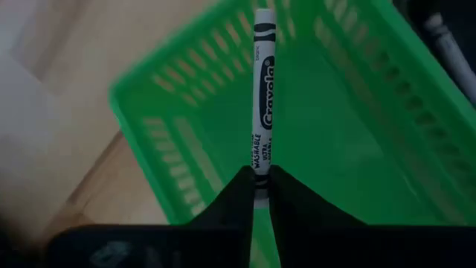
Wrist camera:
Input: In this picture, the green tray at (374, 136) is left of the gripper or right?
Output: right
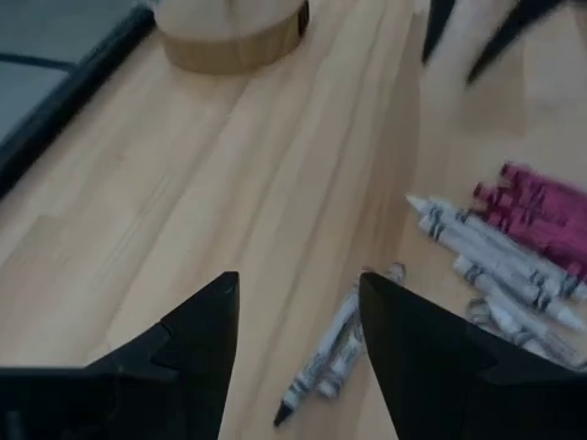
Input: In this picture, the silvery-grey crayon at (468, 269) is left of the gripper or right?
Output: right
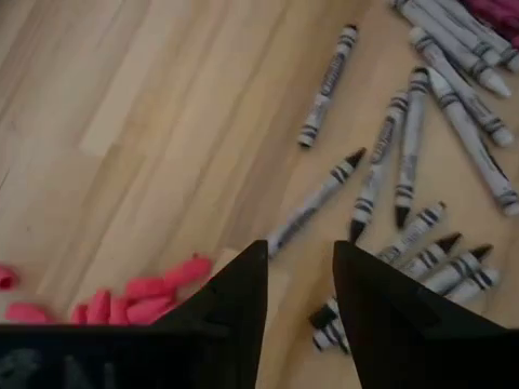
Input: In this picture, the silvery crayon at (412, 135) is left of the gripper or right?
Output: right
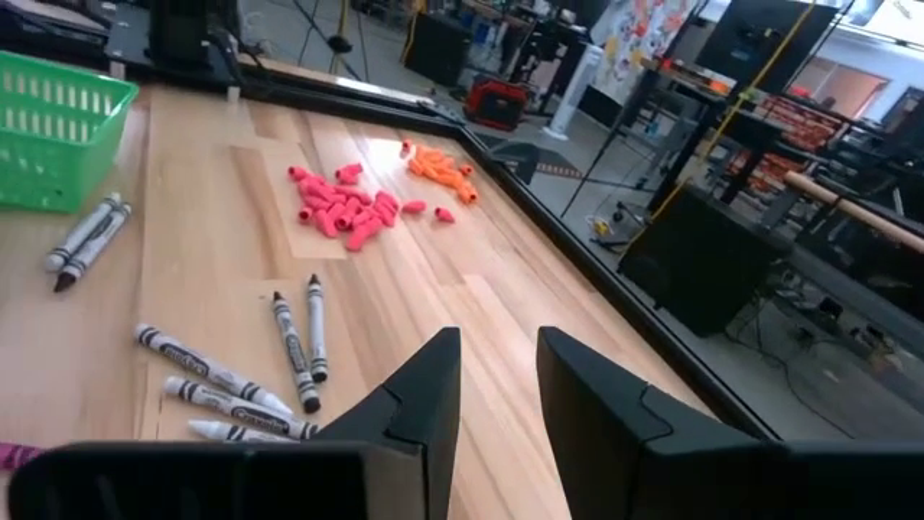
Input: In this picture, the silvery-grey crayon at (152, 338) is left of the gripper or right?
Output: left
